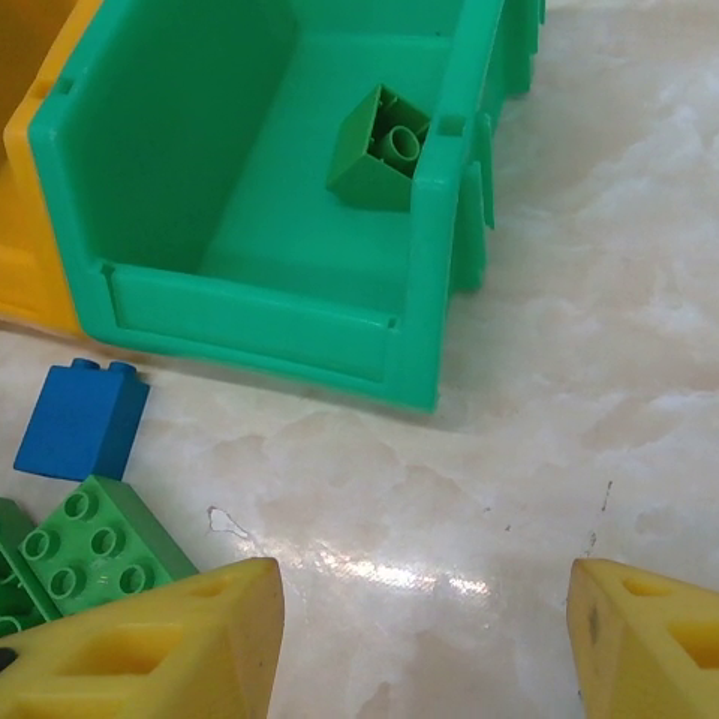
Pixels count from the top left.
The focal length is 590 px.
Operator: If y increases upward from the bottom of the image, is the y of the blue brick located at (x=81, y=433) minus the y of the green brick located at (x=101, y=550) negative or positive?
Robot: positive
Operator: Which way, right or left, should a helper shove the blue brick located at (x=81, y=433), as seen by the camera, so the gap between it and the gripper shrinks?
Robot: right
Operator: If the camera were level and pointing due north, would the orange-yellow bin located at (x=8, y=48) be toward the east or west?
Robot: west
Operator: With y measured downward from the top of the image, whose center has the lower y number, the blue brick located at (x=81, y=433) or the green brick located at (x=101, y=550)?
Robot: the blue brick
